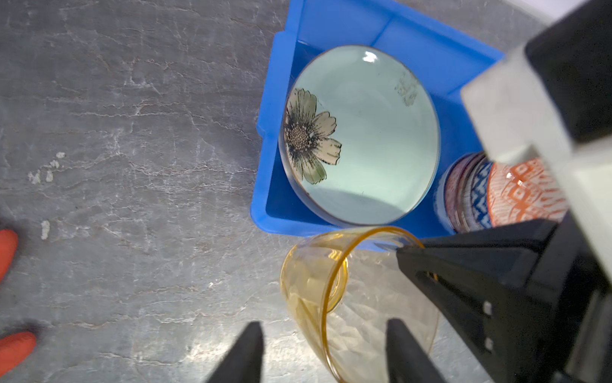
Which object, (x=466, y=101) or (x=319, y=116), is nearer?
(x=466, y=101)

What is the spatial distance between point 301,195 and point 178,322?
18.2cm

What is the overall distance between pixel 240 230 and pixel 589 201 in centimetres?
28.6

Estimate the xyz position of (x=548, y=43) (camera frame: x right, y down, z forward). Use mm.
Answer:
(62, -36, 62)

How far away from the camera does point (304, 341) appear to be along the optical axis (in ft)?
1.020

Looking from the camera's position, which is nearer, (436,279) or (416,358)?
(416,358)

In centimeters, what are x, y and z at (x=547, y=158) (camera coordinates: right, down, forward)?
(7.0, -0.9, 7.0)

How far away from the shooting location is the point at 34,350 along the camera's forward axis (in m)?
0.252

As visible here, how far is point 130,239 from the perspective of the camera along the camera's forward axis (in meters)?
0.277

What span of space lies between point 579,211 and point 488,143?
3.0 centimetres

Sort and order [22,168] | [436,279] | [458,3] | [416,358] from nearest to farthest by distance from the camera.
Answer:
[416,358], [436,279], [22,168], [458,3]

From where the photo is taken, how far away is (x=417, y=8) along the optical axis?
396 millimetres

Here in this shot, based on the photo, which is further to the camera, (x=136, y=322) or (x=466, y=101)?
(x=136, y=322)

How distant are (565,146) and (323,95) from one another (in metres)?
0.257

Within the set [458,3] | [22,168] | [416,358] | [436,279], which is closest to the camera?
[416,358]

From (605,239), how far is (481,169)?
0.231m

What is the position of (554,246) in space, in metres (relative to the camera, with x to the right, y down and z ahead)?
(0.102, 0.021, 0.098)

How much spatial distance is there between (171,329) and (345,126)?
0.285 metres

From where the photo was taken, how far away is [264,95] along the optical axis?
223mm

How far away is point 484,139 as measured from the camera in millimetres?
83

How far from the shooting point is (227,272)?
29.7cm

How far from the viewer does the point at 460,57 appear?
303 mm

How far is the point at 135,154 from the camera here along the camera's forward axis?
0.285 metres
